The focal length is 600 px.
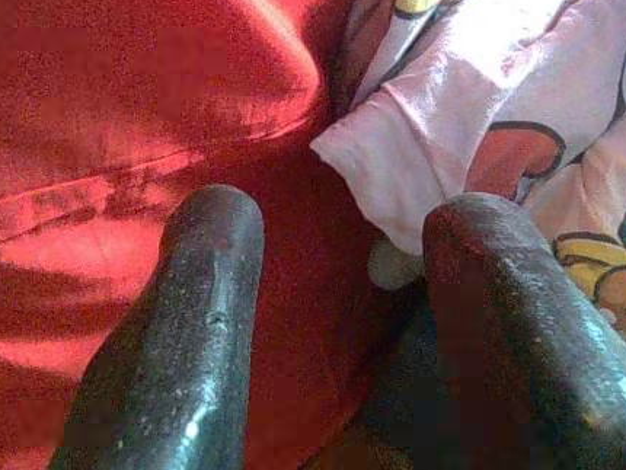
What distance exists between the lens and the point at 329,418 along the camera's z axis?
58.6cm

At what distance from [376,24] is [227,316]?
0.830 feet

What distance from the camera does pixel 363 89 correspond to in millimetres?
312

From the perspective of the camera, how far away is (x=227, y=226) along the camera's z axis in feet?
0.281

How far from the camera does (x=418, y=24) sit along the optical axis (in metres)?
0.280

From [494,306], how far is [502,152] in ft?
0.827

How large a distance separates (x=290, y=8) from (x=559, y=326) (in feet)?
0.677

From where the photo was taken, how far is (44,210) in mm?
210

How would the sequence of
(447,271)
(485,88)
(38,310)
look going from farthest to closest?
(485,88), (38,310), (447,271)

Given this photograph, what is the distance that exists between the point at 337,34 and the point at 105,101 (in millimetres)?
163

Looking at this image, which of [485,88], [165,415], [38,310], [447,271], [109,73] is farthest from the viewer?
[485,88]

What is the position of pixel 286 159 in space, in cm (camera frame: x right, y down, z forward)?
(-1.5, -4.1, 31.7)

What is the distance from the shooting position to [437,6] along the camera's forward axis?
286 mm

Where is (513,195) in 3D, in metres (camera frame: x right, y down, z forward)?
(0.112, -0.022, 0.328)

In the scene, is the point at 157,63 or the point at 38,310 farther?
the point at 38,310

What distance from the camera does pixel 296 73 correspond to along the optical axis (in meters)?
0.248

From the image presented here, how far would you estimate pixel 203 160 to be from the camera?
0.255 metres

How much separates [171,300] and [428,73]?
0.819ft

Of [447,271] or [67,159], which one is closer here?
[447,271]

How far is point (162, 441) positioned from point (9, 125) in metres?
0.150

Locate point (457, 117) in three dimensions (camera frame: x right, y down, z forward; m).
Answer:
(0.073, -0.060, 0.295)

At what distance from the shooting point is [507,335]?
0.068 meters

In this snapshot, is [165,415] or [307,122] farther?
[307,122]
